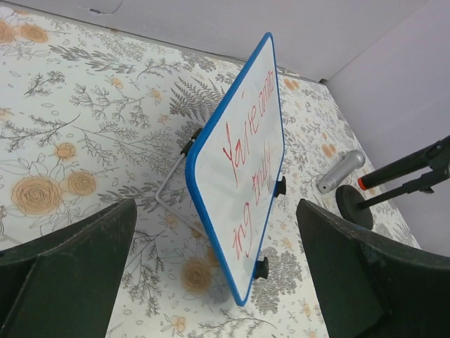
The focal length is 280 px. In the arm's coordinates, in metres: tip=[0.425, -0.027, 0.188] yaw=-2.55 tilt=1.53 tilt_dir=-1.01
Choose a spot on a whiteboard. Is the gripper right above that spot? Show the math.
Whiteboard: at (235, 156)
Where the gripper would land: (114, 278)
Offset right in the picture ≈ 0.054 m
Offset up in the picture ≈ 0.093 m
Picture right, in the arm's axes = (cos(yaw), sin(yaw)) = (cos(-2.55), sin(-2.55)) = (-0.830, -0.558)
Picture up, in the arm's axes = (-sin(yaw), cos(yaw)) = (0.558, -0.830)
Move = offset right * picture right + offset up * picture up = 0.054 * (-0.830, -0.558) + 0.093 * (0.558, -0.830) = (0.007, -0.107) m
New position = tip + move = (0.425, -0.027) + (0.007, -0.107) = (0.432, -0.134) m
Distance to move = sqrt(0.007^2 + (-0.107)^2) = 0.107 m
Lined up (within 0.02 m)? 0.107 >= 0.02, so no
